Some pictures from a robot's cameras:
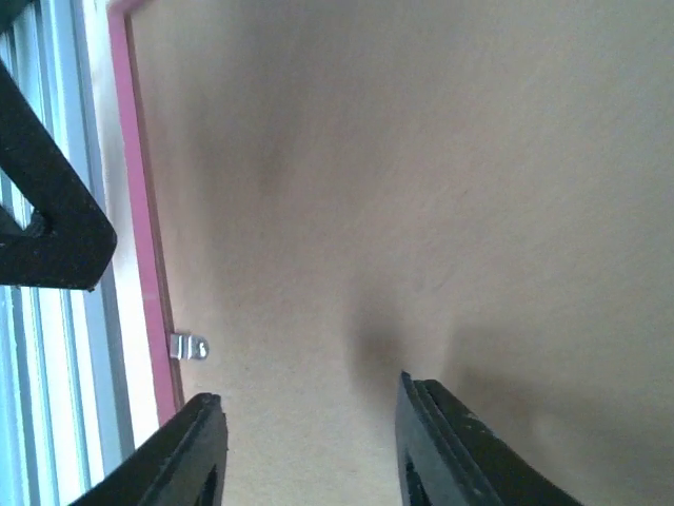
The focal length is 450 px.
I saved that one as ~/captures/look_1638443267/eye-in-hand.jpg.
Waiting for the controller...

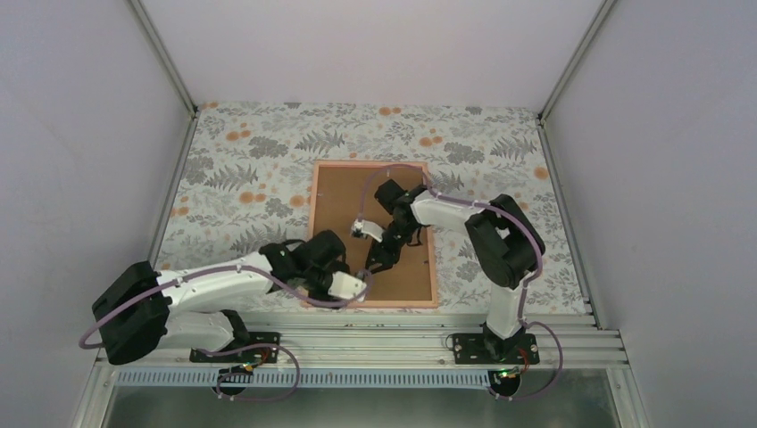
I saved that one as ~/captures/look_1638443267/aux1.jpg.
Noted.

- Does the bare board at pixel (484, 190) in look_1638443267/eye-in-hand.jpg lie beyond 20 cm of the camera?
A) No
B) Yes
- A)
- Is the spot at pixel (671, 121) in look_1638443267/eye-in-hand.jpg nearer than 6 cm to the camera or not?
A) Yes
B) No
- B)
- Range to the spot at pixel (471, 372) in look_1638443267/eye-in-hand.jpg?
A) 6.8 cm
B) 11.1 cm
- B)
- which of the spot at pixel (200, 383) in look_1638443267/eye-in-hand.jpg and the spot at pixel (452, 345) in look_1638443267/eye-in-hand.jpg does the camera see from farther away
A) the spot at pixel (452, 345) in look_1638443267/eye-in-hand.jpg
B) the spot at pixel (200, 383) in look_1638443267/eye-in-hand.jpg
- B)
